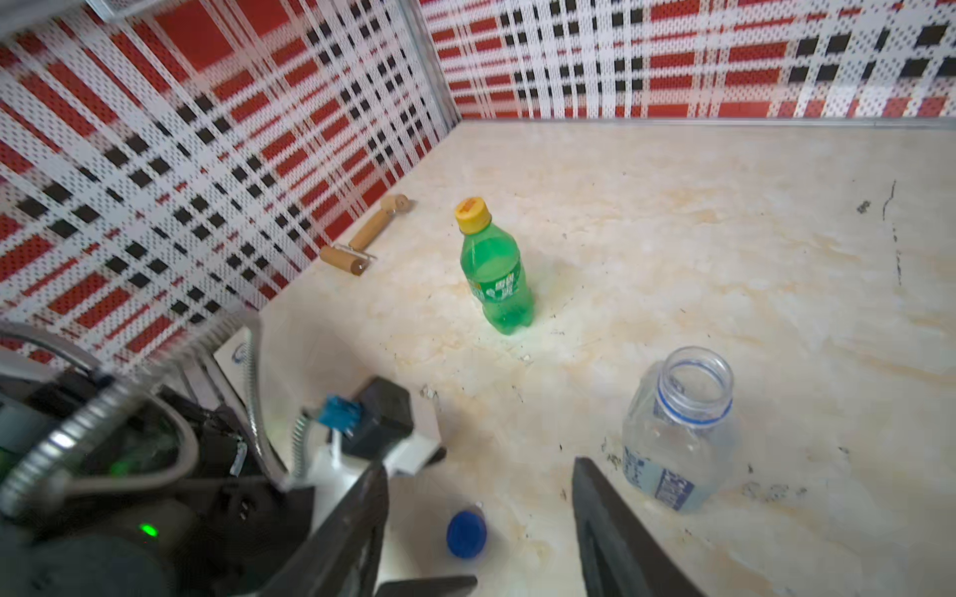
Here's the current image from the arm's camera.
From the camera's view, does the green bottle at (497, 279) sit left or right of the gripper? Right
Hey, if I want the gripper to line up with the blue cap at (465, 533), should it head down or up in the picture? Down
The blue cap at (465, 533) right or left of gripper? Left
